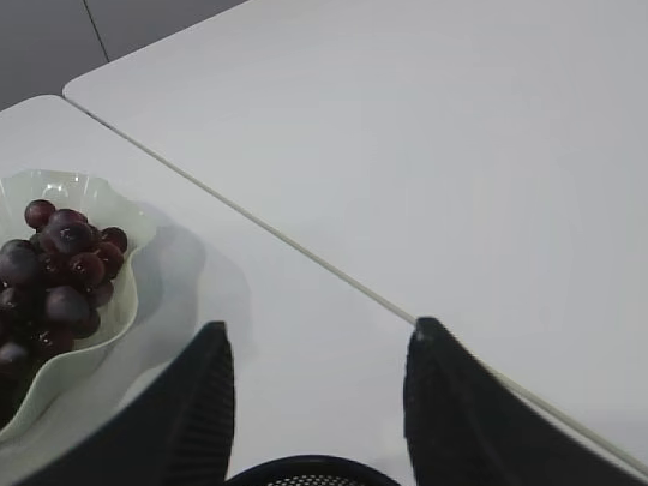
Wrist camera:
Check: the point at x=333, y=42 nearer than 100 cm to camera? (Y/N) Y
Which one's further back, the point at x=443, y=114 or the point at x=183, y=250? The point at x=443, y=114
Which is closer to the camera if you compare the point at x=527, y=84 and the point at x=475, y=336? The point at x=475, y=336
